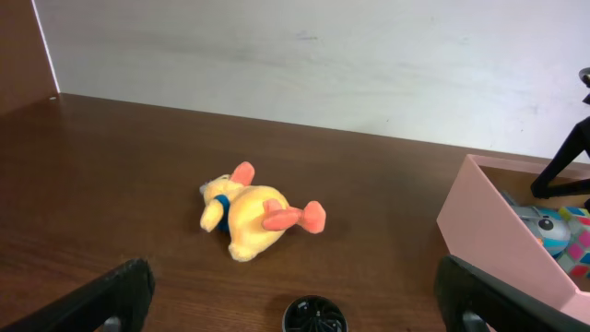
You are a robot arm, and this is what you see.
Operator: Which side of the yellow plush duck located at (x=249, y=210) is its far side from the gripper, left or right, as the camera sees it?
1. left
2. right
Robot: 1. left
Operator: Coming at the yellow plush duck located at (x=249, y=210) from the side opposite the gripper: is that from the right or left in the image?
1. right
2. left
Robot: 2. left
